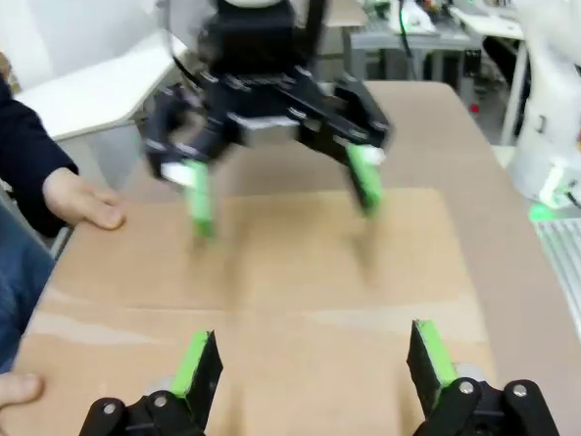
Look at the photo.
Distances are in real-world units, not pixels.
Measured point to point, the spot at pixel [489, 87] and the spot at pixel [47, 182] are 279 centimetres apart.
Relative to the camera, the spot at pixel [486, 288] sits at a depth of 33 centimetres.
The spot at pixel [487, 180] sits 45 centimetres from the camera.
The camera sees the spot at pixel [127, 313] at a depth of 24 centimetres.
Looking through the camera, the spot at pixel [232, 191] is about 48 centimetres away.
